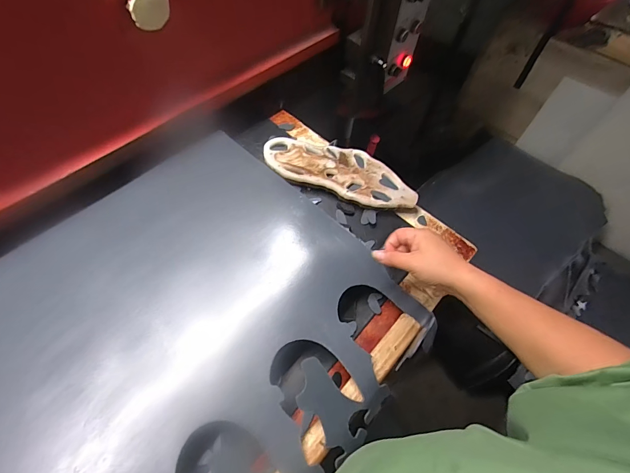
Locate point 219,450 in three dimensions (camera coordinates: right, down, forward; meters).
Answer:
(-0.103, 0.233, 0.374)

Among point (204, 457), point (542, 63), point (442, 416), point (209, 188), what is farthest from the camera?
point (542, 63)

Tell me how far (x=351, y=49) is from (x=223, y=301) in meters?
0.620

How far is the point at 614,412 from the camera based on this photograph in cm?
27.9

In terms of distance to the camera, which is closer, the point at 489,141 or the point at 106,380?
the point at 106,380

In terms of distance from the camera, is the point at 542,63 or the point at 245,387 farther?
the point at 542,63

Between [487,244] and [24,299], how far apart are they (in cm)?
188.6

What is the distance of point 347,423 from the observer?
41.3 cm

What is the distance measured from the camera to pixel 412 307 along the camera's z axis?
1.674 ft

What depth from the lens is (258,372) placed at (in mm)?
411

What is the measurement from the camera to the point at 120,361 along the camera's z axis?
412 mm

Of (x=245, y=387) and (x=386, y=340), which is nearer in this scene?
(x=245, y=387)

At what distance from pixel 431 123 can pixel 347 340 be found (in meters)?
1.842

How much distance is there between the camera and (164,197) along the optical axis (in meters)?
0.522

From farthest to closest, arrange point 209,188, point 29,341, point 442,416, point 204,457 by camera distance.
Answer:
1. point 442,416
2. point 209,188
3. point 29,341
4. point 204,457

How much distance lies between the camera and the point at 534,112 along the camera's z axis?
183.2cm

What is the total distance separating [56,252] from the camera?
0.470 metres

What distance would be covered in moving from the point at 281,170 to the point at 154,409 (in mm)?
400

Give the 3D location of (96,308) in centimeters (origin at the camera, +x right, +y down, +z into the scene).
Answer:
(-28.3, 9.2, 44.3)

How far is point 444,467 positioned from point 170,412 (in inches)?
11.57

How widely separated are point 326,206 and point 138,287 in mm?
319

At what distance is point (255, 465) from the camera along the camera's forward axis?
14.73 inches

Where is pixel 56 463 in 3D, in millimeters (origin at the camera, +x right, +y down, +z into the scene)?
(-266, 233, 353)
